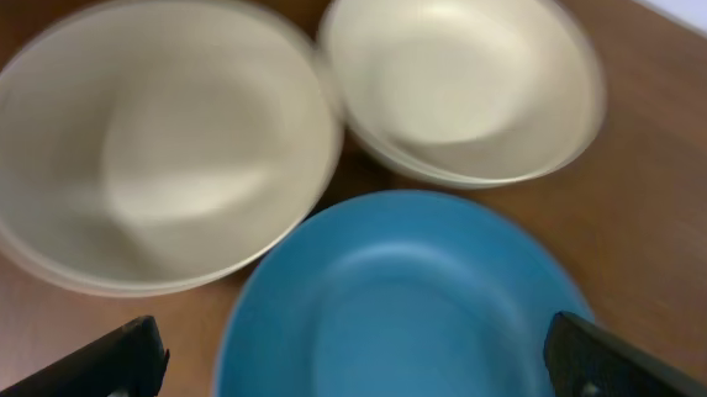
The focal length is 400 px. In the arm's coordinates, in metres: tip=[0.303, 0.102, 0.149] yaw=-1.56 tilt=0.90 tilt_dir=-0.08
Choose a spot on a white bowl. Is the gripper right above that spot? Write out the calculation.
White bowl: at (156, 138)
Where the gripper would land: (324, 361)
Error right in the picture: about -0.125 m
Error up in the picture: about 0.143 m
Picture right, in the arm's axes = (cos(yaw), sin(yaw)) = (cos(-1.56), sin(-1.56)) = (0.011, -1.000)
Picture up, in the arm's axes = (-sin(yaw), cos(yaw)) = (1.000, 0.011)
Move = error right * picture right + error up * picture up = -0.125 * (0.011, -1.000) + 0.143 * (1.000, 0.011) = (0.142, 0.127) m
New position = tip + move = (0.303, 0.102) + (0.142, 0.127) = (0.445, 0.229) m
Length of the move = sqrt(0.142^2 + 0.127^2) = 0.191 m
Lined up (within 0.02 m)? 0.191 >= 0.02, so no
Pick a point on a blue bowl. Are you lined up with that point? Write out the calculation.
Blue bowl: at (402, 297)
Where the gripper would land: (324, 361)
Error right in the picture: about 0.047 m
Error up in the picture: about 0.038 m
Picture right, in the arm's axes = (cos(yaw), sin(yaw)) = (cos(-1.56), sin(-1.56)) = (0.011, -1.000)
Picture up, in the arm's axes = (-sin(yaw), cos(yaw)) = (1.000, 0.011)
Move = error right * picture right + error up * picture up = 0.047 * (0.011, -1.000) + 0.038 * (1.000, 0.011) = (0.039, -0.047) m
New position = tip + move = (0.303, 0.102) + (0.039, -0.047) = (0.342, 0.055) m
Length of the move = sqrt(0.039^2 + (-0.047)^2) = 0.061 m
Lined up (within 0.02 m)? 0.061 >= 0.02, so no
